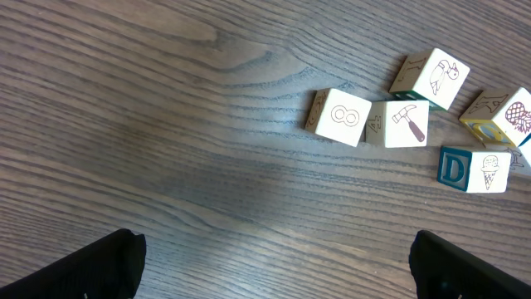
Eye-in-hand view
Question: If a robot used the pineapple cube @ (x=502, y=116)'s position as its estimate of where the hammer cube @ (x=406, y=123) is, which way would that estimate be off in the image, left or right?
Answer: Right

Question: With col = int(2 * x / width), which index would the bird cube @ (x=436, y=76) get, column 1 or column 0?
Answer: Column 1

Question: If I'm facing the camera, should I look to my left or right of the pineapple cube @ (x=502, y=116) to find the hammer cube @ (x=406, y=123)?
Answer: Right

Question: Suppose the arm on whichever side of the frame is closer handles the bird cube @ (x=436, y=76). Is that the left-side arm?
Answer: No

